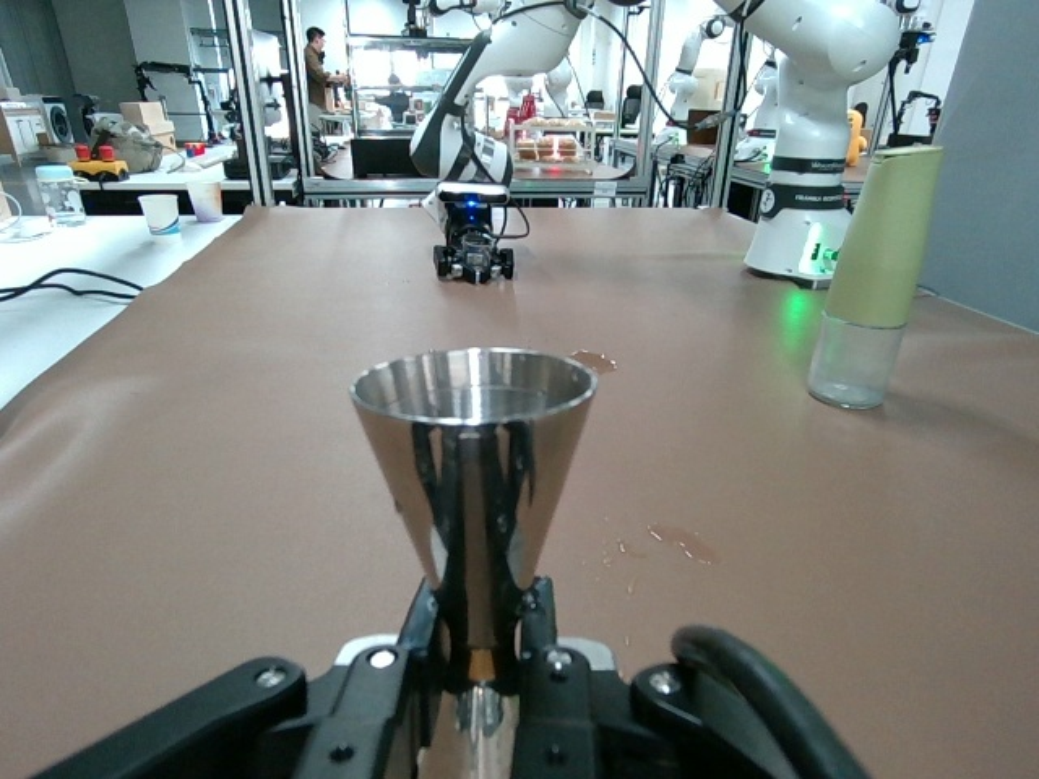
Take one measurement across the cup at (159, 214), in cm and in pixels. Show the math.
Real size ≈ 7.6 cm
Edges: (159, 195), (159, 236)
Apparent size = 236 - 195 = 41 px
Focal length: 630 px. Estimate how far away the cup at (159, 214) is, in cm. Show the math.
Depth = focal length × real size / apparent size = 630 × 7.6 / 41 = 116.8 cm
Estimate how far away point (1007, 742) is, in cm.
29.1
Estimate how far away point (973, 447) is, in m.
0.541
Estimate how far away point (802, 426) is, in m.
0.572
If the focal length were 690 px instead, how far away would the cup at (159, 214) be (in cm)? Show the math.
Depth = focal length × real size / apparent size = 690 × 7.6 / 41 = 127.9 cm
